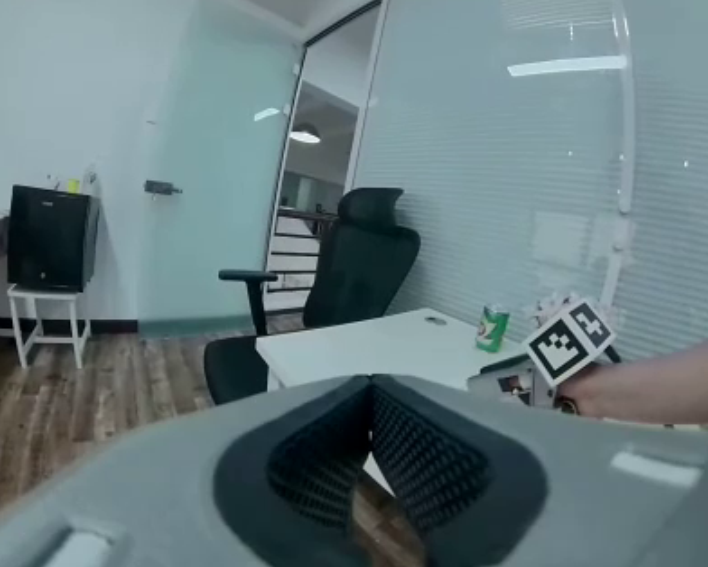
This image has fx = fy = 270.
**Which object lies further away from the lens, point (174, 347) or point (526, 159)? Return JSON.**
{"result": "point (174, 347)"}

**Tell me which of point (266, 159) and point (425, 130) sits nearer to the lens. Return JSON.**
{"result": "point (425, 130)"}

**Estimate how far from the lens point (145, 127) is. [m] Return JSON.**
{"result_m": 1.31}

